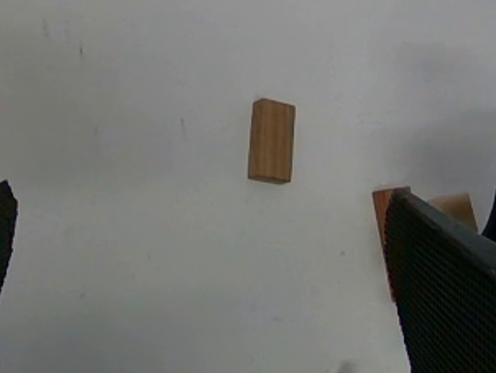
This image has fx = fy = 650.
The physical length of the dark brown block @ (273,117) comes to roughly 6.0 centimetres.
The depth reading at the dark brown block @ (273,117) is 48.4 centimetres.
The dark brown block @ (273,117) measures 3.2 centimetres across.
